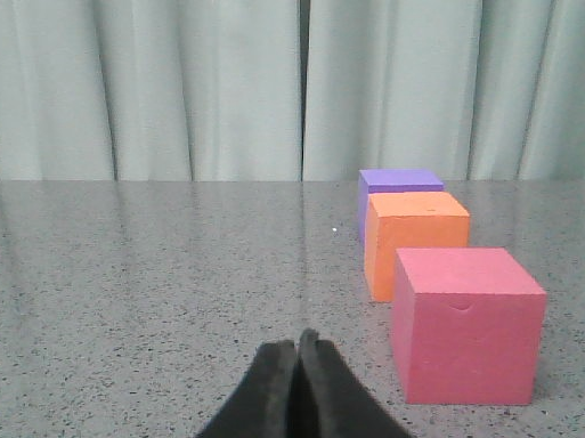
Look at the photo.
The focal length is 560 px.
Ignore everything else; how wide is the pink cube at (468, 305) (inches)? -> about 3.0 inches
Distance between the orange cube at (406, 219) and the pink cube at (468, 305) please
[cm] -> about 11.5 centimeters
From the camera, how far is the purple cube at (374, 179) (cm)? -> about 46.8 centimeters
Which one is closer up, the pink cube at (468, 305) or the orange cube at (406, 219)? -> the pink cube
